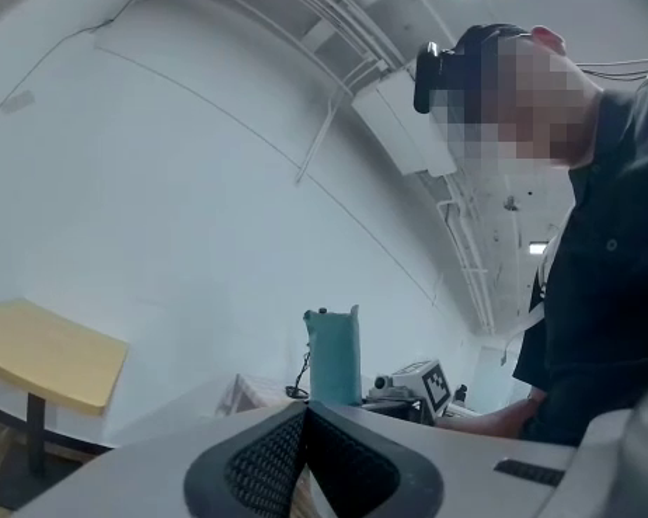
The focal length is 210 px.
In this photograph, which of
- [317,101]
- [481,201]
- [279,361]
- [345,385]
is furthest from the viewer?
[481,201]

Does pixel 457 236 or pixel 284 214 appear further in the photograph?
pixel 457 236

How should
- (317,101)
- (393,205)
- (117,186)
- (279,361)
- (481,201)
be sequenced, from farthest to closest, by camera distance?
1. (481,201)
2. (393,205)
3. (317,101)
4. (279,361)
5. (117,186)

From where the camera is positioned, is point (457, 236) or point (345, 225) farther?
point (457, 236)

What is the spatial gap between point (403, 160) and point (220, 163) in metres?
1.519

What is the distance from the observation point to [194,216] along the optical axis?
98.9 centimetres

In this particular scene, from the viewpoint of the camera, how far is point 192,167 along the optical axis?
990 mm

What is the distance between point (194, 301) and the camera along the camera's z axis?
0.956 metres

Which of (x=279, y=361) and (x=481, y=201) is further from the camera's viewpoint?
(x=481, y=201)

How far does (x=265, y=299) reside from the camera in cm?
122.1

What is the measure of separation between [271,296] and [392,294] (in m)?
1.326

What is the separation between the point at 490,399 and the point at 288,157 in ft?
20.970

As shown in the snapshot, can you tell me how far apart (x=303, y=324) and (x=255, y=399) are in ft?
1.996

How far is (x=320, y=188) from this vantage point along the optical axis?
153.5 centimetres

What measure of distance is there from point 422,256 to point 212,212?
2.364 m

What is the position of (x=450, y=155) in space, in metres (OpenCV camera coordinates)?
(1.046, -0.881, 1.596)

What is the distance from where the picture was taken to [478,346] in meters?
4.713

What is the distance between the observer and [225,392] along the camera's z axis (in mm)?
999

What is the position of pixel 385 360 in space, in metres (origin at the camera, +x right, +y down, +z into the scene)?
(0.659, 1.037, 2.024)

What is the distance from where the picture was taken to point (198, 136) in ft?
3.303

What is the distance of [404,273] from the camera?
7.400 ft

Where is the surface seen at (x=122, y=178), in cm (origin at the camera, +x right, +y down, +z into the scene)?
(-95.0, -43.4, 76.1)

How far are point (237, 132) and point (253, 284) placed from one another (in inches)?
36.30
